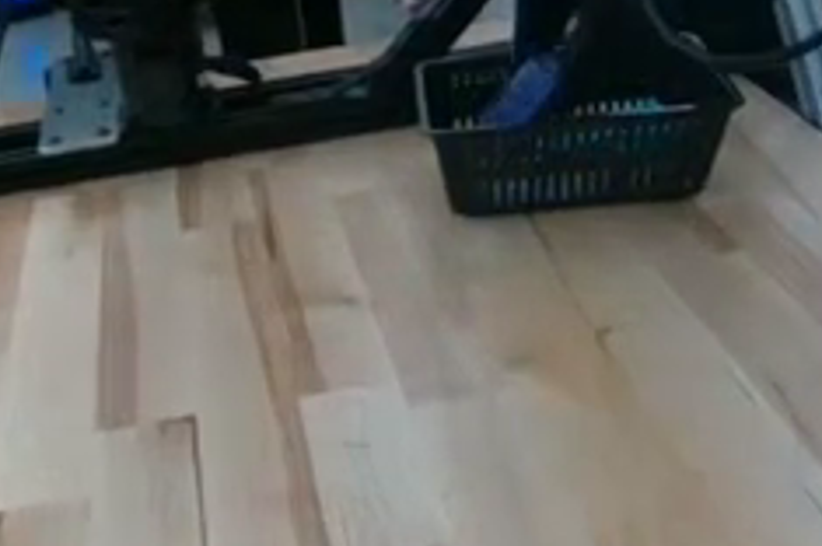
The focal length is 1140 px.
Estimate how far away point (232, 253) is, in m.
0.598
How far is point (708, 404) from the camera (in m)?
0.438
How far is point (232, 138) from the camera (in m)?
0.704
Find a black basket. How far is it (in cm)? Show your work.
Position in the image: (627, 148)
Edge pixels: (428, 134), (722, 134)
Apparent size = 722 - 428 = 294 px
True size ~ 14.4 cm
Depth = focal length * true size / apparent size = 1140 * 14.4 / 294 = 55.8 cm
